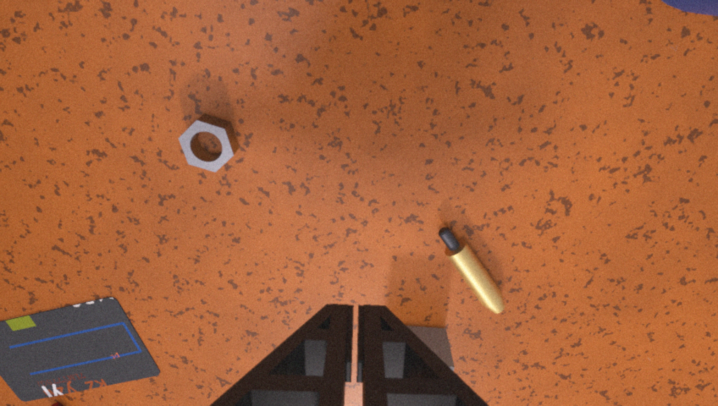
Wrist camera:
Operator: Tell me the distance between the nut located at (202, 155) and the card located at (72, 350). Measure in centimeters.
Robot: 14.1 cm.
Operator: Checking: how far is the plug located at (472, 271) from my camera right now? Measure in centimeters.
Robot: 21.1 cm.
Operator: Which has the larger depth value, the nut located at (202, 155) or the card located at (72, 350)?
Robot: The card.
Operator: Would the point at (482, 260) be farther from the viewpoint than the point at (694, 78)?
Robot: Yes.
